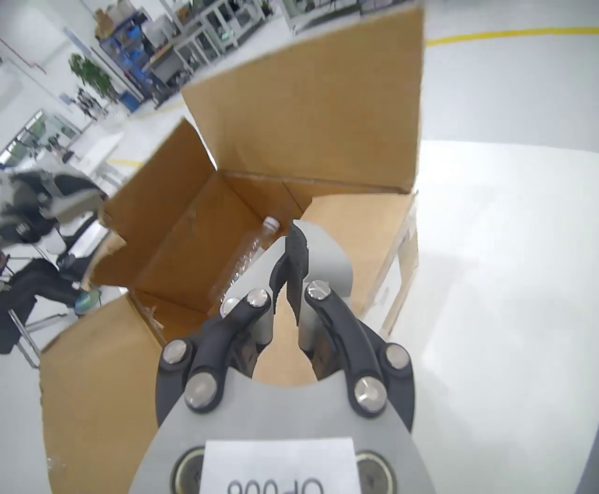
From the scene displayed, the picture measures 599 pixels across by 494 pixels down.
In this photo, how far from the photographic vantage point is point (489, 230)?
0.278 m

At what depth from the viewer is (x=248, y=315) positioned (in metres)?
0.082

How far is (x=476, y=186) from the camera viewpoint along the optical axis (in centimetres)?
31.0

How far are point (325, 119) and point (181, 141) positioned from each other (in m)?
0.233

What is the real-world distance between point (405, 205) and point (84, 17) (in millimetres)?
7675

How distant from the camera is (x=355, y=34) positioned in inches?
5.47

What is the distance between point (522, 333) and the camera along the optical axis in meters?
0.218

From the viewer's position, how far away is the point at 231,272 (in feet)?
1.408

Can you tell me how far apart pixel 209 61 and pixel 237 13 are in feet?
3.223

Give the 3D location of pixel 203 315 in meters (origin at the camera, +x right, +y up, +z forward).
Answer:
(-0.157, -0.135, 0.404)

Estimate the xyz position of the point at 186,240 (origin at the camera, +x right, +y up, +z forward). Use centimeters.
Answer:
(-16.8, 0.0, 36.2)

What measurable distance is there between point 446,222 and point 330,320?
316 millimetres

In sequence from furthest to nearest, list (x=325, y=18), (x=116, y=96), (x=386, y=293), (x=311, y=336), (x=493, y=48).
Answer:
(x=116, y=96)
(x=325, y=18)
(x=493, y=48)
(x=386, y=293)
(x=311, y=336)

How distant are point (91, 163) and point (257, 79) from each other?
2263 mm

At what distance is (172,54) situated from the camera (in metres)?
4.242

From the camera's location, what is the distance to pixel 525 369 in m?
0.204

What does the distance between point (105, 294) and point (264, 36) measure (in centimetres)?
439.3

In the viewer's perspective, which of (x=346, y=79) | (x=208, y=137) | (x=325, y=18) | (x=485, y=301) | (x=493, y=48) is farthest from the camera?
(x=325, y=18)

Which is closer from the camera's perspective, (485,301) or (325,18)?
(485,301)

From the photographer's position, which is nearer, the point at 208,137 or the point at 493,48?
the point at 208,137

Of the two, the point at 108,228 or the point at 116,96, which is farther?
the point at 116,96

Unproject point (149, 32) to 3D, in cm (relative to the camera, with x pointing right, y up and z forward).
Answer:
(-278.8, 416.9, 415.0)

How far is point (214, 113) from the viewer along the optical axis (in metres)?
0.282
